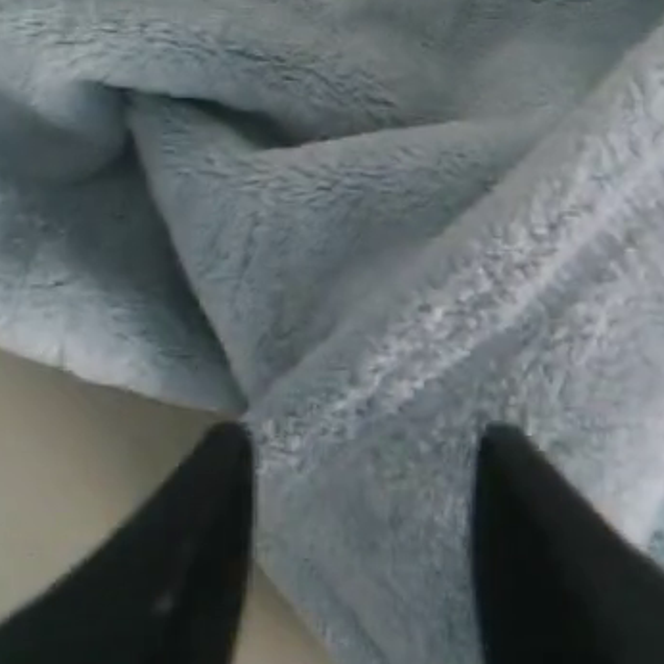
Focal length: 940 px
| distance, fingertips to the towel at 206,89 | 13.4cm |
